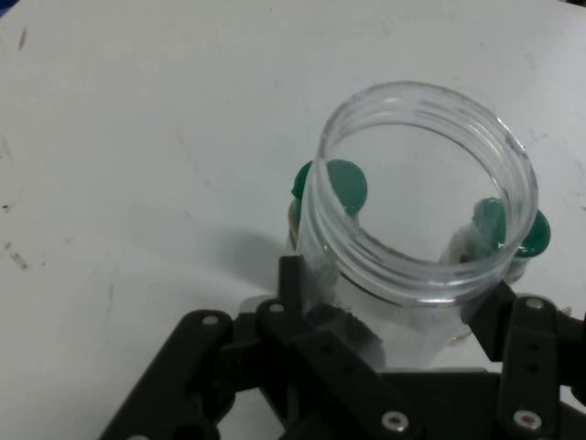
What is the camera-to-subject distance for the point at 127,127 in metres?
0.423

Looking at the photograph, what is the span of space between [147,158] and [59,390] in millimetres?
174

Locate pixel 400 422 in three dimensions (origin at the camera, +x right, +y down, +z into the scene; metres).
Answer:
(0.018, 0.035, 0.096)

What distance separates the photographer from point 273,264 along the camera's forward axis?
0.361 m

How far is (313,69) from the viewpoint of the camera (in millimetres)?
488

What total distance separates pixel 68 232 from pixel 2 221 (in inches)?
1.69

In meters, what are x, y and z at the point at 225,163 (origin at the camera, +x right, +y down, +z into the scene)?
(-0.050, -0.042, 0.411)

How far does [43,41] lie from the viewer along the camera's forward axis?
0.473 metres

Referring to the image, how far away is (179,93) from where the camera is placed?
1.481ft

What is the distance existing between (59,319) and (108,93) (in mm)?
198

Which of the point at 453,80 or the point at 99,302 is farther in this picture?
the point at 453,80

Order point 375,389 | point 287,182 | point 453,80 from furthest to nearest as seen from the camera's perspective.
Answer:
point 453,80 > point 287,182 > point 375,389

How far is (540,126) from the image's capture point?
0.468 m

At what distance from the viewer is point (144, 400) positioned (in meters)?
0.109

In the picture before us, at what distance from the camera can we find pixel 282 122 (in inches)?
17.45

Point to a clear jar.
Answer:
(422, 210)

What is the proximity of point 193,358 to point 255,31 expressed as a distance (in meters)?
0.438

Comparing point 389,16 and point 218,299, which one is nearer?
point 218,299
